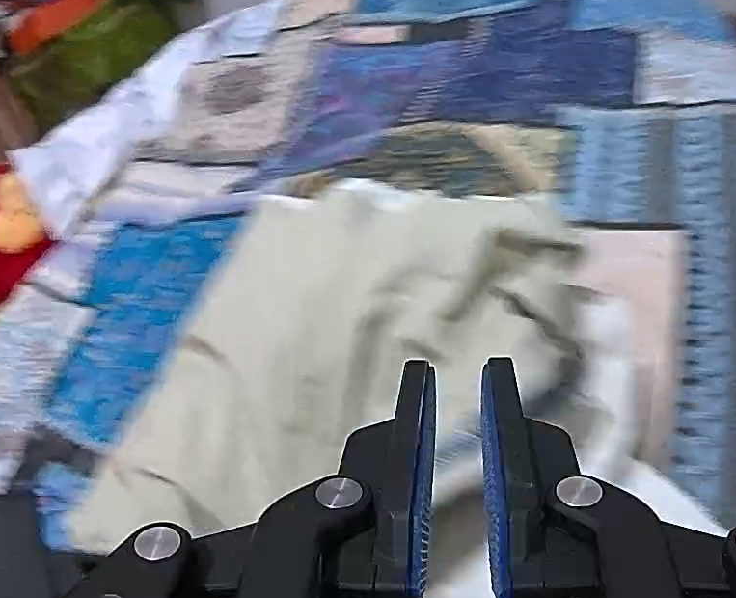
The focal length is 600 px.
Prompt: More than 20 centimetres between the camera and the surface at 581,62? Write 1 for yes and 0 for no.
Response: 1

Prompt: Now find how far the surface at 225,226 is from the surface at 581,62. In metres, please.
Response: 0.384 metres

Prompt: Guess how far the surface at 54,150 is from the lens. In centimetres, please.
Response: 82.7 centimetres

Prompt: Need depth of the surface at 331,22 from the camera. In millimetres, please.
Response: 752 millimetres

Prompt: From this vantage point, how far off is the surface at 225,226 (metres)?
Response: 0.567 metres

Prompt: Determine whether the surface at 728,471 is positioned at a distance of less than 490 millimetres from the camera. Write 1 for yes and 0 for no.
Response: 1

